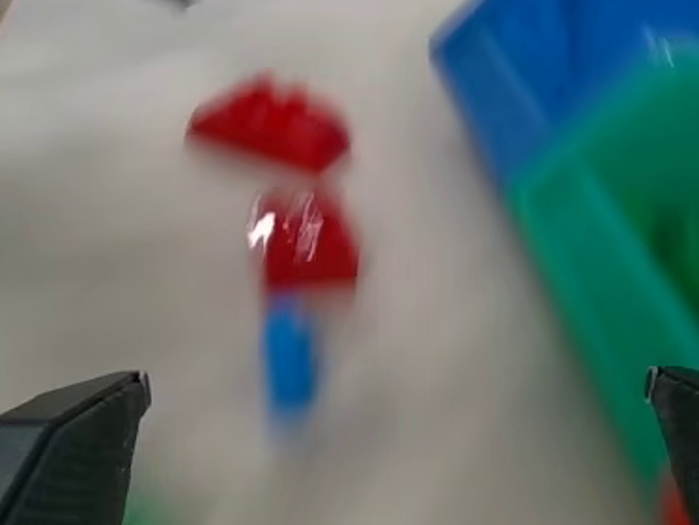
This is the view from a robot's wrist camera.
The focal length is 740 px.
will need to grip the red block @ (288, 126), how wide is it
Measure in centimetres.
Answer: 2.9 cm
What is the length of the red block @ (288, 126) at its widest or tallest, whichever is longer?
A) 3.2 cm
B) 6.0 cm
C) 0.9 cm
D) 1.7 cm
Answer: B
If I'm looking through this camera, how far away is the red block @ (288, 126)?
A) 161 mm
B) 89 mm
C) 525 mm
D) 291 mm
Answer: D
